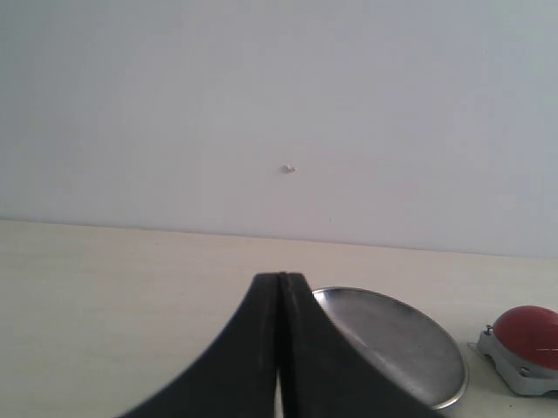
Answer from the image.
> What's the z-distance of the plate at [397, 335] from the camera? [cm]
The depth is 51.8 centimetres.
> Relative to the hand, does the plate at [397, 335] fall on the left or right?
I'd say right.
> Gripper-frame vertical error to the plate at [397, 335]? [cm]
Shift 27.4 centimetres down to line up.
